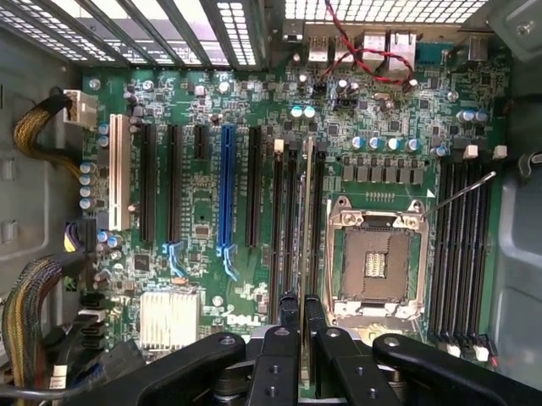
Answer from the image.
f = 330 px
### 2 cm of clearance, enough for the empty processor socket? Write 1 for yes and 0 for no.
0

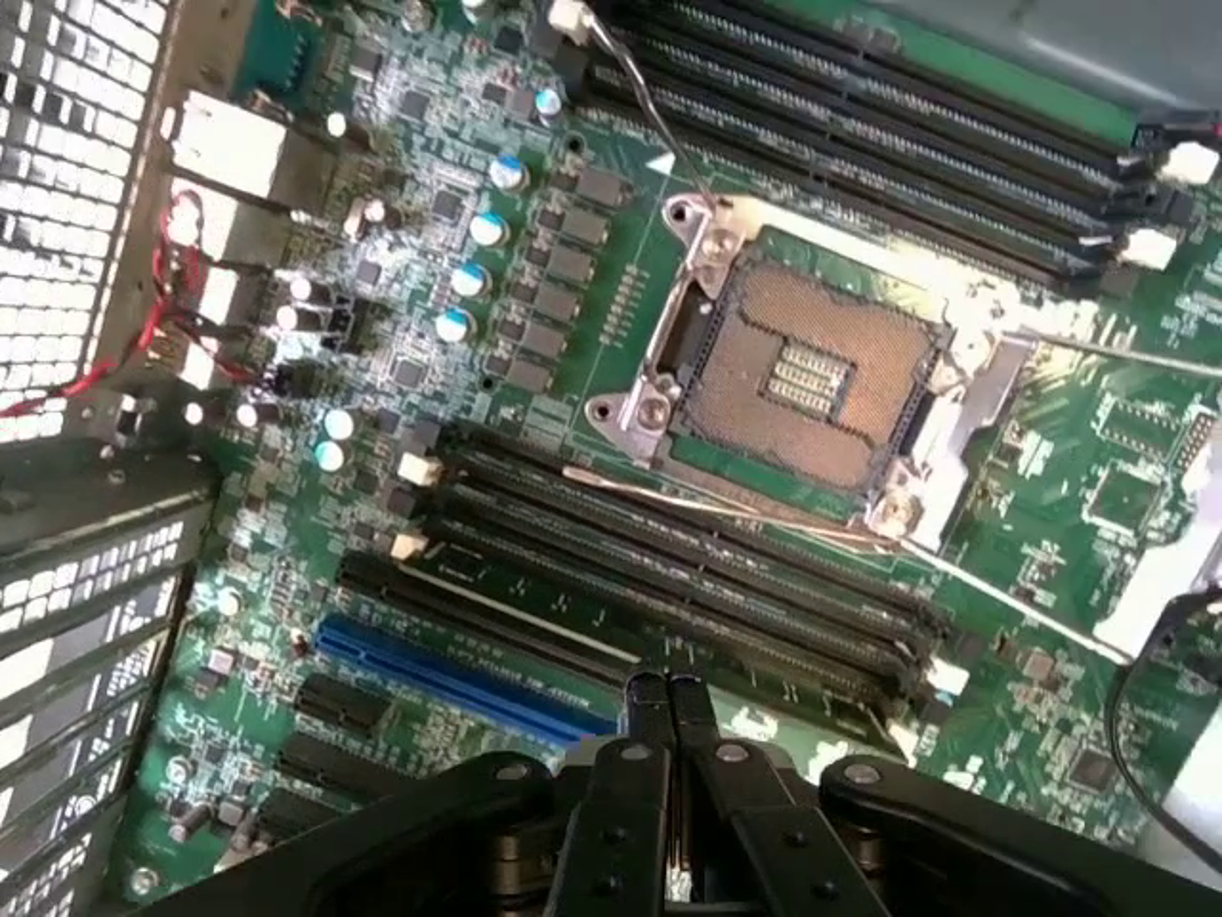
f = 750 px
### 3 cm of clearance, enough for the empty CPU socket? Write 1 for yes and 0 for no.
0

